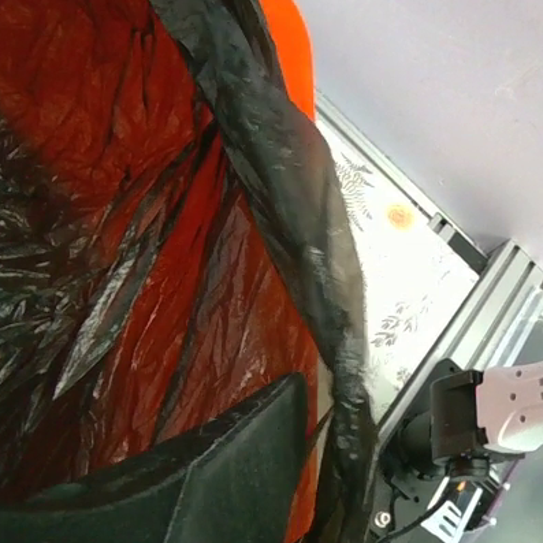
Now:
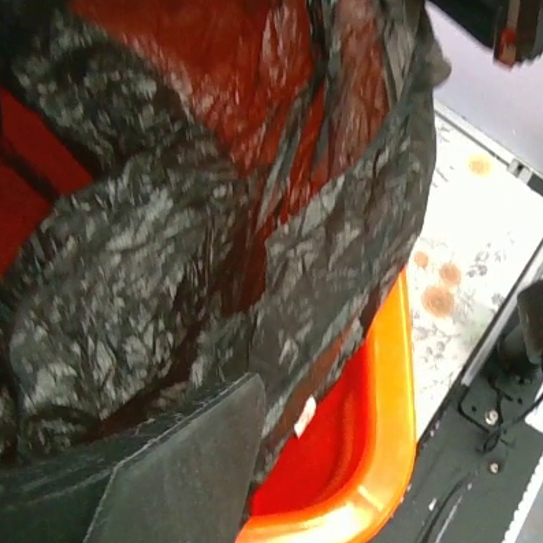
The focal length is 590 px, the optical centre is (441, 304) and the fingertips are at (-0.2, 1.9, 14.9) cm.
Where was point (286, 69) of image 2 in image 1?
[153, 126]
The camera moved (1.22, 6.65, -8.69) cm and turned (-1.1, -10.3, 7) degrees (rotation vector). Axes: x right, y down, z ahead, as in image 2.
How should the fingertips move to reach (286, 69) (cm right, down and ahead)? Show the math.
Same point in image 1: (153, 126)
Lens distortion: small
Without the rotation = (153, 126) rotated by (1.1, 10.3, -7) degrees = (255, 154)
Shift in y = 154 − 69 = 85 px
Pixels from centre = 154 − 304 = -150 px
Depth = (focal length × move down − pixels from centre × move ahead) / shift = (590 × 6.65 − (-150) × (-8.69)) / 85 = (3923.5 − 1303.5) / 85 = 2620 / 85 = 30.8 cm
Right of the camera ≈ -8.2 cm
Down from the camera ≈ -12.4 cm
From the fingertips = (right, down, depth) − fingertips = (-8.2, -12.4, 30.8) − (-0.2, 1.9, 14.9) = (-8.0, -14.3, 15.9) cm
Would closing now pinch that exact spot? no
